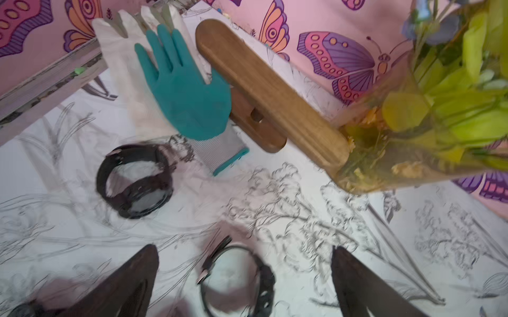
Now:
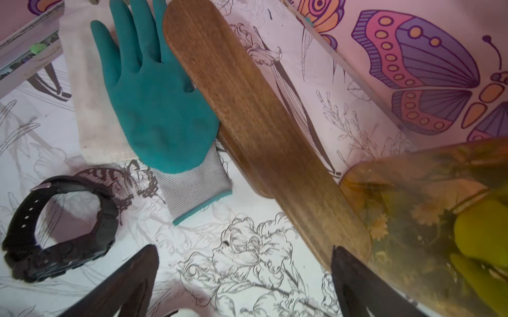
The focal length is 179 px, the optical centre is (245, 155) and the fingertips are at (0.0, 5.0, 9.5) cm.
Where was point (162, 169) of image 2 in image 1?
[197, 137]
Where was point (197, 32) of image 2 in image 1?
[218, 37]
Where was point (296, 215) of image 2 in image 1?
[301, 134]
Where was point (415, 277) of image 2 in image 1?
[376, 162]
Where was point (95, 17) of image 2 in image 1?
[134, 42]
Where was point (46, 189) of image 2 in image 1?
[116, 155]
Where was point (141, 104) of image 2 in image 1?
[176, 93]
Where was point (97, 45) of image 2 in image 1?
[138, 58]
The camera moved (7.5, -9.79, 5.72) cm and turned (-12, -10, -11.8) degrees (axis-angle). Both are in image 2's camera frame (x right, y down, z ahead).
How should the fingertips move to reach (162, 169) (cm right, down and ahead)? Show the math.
Same point in image 1: (197, 137)
Lens distortion: small
With the camera's turn undone = (197, 137) rotated by (12, 10, 11.8) degrees = (236, 92)
Disparity in y = 92 - 169 = -77 px
Pixels from centre = 92 - 155 = -63 px
Depth = (focal length * move down - pixels from centre * move ahead) / disparity = (179 * (-9.79) - (-63) * 5.72) / (-77) = (-1752.41 - (-360.36)) / (-77) = -1392.05 / (-77) = 18.1 cm
Right of the camera ≈ -8.5 cm
Down from the camera ≈ 1.3 cm
Offset = (right, down, depth) - fingertips = (-8.5, 1.3, 18.1) - (0.0, 5.0, 9.5) = (-8.5, -3.7, 8.6) cm
Would closing now pinch that exact spot? no
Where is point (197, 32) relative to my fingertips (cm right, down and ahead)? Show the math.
Same point in image 1: (218, 37)
Lens distortion: small
With the camera's turn undone = (218, 37) rotated by (12, 10, 11.8) degrees = (281, -27)
Disparity in x = 281 - 197 = 84 px
Pixels from centre = 281 - 245 = 36 px
Depth = (focal length * move right - pixels from centre * move ahead) / disparity = (179 * 7.5 - 36 * 5.72) / 84 = (1342.5 - 205.92) / 84 = 1136.58 / 84 = 13.5 cm
Right of the camera ≈ -3.6 cm
Down from the camera ≈ -8.7 cm
Offset = (right, down, depth) - fingertips = (-3.6, -8.7, 13.5) - (0.0, 5.0, 9.5) = (-3.6, -13.7, 4.0) cm
Would closing now pinch that exact spot? no
